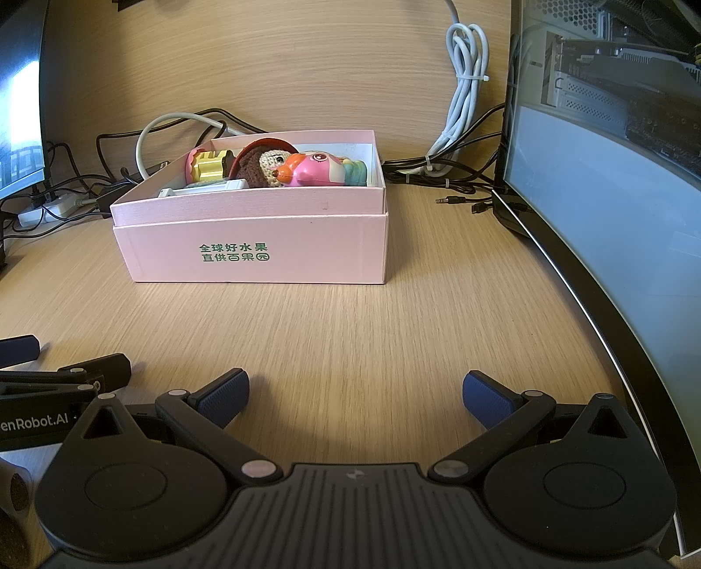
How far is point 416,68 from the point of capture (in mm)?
290

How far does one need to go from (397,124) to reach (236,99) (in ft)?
0.624

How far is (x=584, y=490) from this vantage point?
0.040 metres

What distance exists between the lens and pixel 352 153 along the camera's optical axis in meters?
0.290

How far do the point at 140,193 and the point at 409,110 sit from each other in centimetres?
28.6

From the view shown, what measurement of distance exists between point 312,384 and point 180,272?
0.120 meters

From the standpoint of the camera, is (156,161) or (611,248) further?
(156,161)

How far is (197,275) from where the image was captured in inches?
7.60

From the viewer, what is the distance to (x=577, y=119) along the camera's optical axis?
162 millimetres

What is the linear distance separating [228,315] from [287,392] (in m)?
0.065

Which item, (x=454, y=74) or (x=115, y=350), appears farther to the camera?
(x=454, y=74)

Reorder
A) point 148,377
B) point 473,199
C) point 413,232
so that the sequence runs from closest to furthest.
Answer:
point 148,377, point 413,232, point 473,199

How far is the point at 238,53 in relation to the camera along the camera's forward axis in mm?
282

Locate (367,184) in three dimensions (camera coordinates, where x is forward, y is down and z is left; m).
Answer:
(0.231, -0.081, -0.013)

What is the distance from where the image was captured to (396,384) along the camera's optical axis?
0.138m

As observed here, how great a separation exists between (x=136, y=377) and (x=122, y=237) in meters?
0.097

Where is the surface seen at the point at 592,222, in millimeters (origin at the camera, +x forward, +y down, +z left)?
(166, -47, -159)

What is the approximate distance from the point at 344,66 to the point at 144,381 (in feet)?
1.134

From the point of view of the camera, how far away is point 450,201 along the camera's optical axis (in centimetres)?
30.7

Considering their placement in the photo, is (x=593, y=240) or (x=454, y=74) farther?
(x=454, y=74)

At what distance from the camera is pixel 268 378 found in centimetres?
14.1

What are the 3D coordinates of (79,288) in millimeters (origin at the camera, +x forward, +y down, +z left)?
(211, -5, 231)

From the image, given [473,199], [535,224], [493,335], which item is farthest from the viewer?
[473,199]
